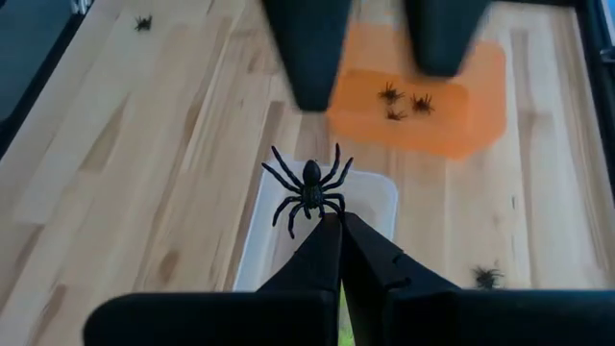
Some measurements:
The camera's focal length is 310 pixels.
Q: I'm trying to figure out if the surface at column 441, row 274 or the surface at column 240, row 22 is closer to the camera. Which? Reply in plain English.
A: The surface at column 441, row 274, it seems.
Q: Tell me how far into the scene the surface at column 205, row 180 sits, measured from the camera. Reply in plain English.
A: The depth is 367 mm.
Q: Report the depth value at the surface at column 566, row 204. Reply in plain English.
A: Close to 344 mm.
Q: Which is nearest the camera out of the surface at column 397, row 116 and the surface at column 175, row 23? Reply in plain English.
A: Closer: the surface at column 397, row 116
